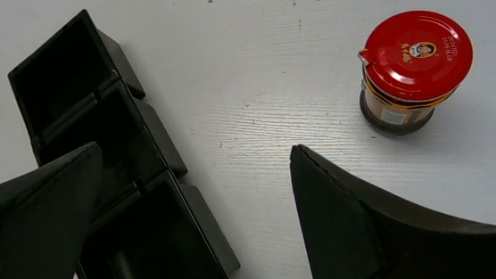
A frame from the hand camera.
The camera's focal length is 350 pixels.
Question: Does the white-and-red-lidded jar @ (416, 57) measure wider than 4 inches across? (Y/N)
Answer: N

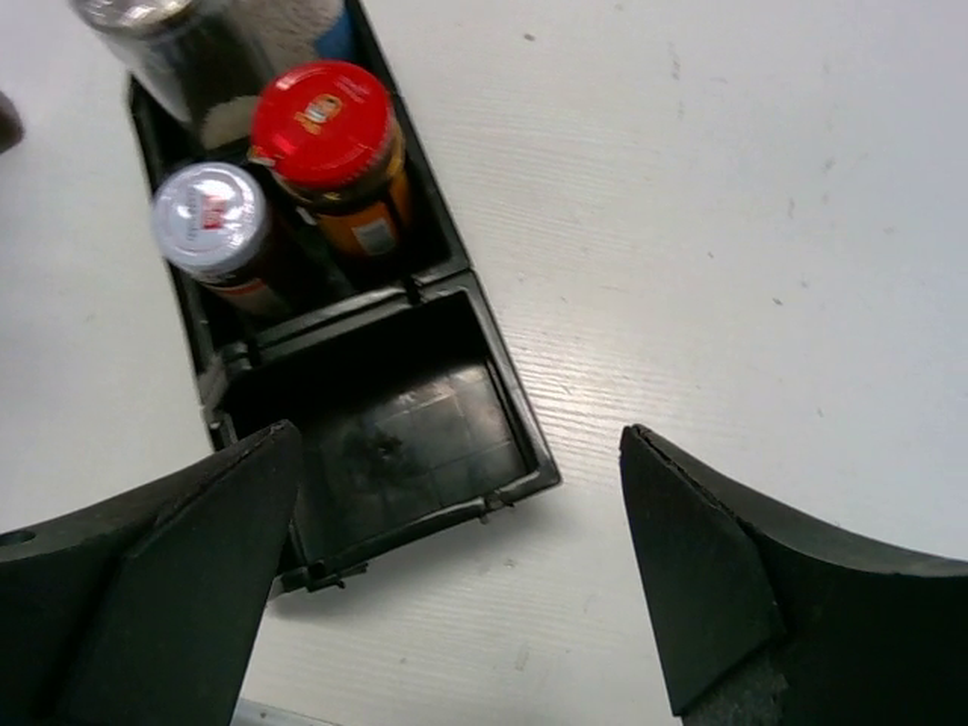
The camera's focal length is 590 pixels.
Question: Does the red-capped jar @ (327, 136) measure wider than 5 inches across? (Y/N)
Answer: N

